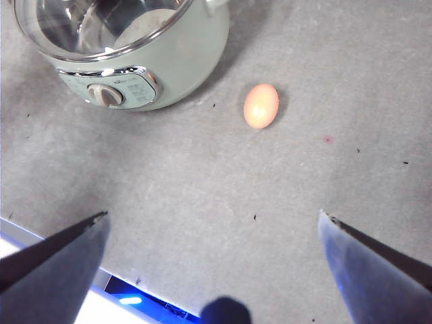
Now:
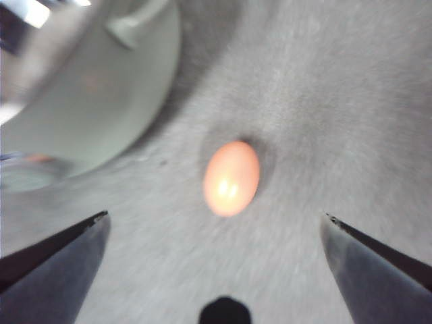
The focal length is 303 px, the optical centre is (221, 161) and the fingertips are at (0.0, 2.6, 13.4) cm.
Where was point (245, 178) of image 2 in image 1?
[269, 105]
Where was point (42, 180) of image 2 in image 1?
[149, 94]
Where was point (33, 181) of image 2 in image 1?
[144, 95]
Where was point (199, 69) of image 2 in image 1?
[238, 49]
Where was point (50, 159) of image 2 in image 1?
[154, 79]
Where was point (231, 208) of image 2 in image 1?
[260, 123]
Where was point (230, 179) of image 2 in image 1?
[260, 105]
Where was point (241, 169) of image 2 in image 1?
[267, 100]
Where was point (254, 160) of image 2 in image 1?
[275, 96]
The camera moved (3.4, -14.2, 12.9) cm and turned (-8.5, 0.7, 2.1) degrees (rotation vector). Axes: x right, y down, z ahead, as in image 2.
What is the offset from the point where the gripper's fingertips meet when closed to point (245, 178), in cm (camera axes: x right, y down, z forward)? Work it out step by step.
Same point in image 1: (269, 105)
Lens distortion: small
Corrected for the turn = (269, 105) rotated by (8.5, -0.7, -2.1) degrees = (264, 55)
Parallax in y = 55 - 178 = -123 px
Pixels from centre = 55 - 161 = -106 px
Depth = (focal length * move down - pixels from centre * move ahead) / parallax = (303 * (-14.2) - (-106) * 12.9) / (-123) = (-4302.6 - (-1367.4)) / (-123) = -2935.2 / (-123) = 23.9 cm
Right of the camera = (x - centre x) * depth / focal length = (245 - 221) * 23.9 / 303 = 1.9 cm
Down from the camera = (y - centre y) * depth / focal length = (178 - 161) * 23.9 / 303 = 1.3 cm
Offset = (right, down, depth) - fingertips = (1.9, 1.3, 23.9) - (0.0, 2.6, 13.4) = (1.9, -1.3, 10.5) cm
If I closed now, would that point be between the fingertips? no
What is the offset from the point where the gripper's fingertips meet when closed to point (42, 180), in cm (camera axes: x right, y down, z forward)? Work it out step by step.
Same point in image 1: (149, 94)
Lens distortion: small
Corrected for the turn = (149, 94) rotated by (8.5, -0.7, -2.1) degrees = (138, 48)
Parallax in y = 48 - 180 = -132 px
Pixels from centre = 48 - 161 = -113 px
Depth = (focal length * move down - pixels from centre * move ahead) / parallax = (303 * (-14.2) - (-113) * 12.9) / (-132) = (-4302.6 - (-1457.7)) / (-132) = -2844.9 / (-132) = 21.6 cm
Right of the camera = (x - centre x) * depth / focal length = (42 - 221) * 21.6 / 303 = -12.8 cm
Down from the camera = (y - centre y) * depth / focal length = (180 - 161) * 21.6 / 303 = 1.4 cm
Offset = (right, down, depth) - fingertips = (-12.8, 1.4, 21.6) - (0.0, 2.6, 13.4) = (-12.8, -1.2, 8.2) cm
If I closed now, would that point be between the fingertips? no
